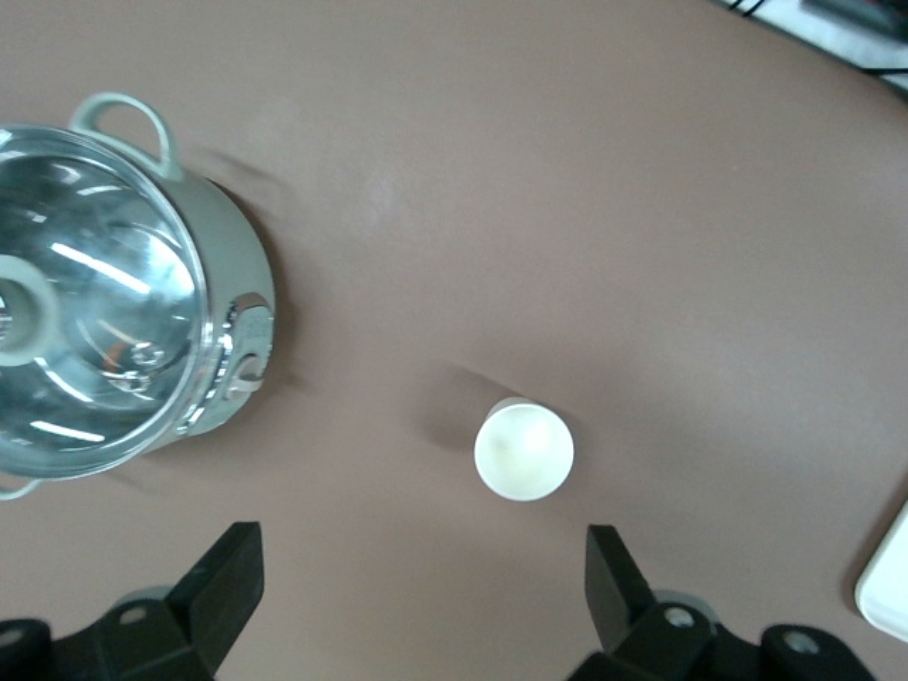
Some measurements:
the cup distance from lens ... 17.3 in
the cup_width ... 3.0 in
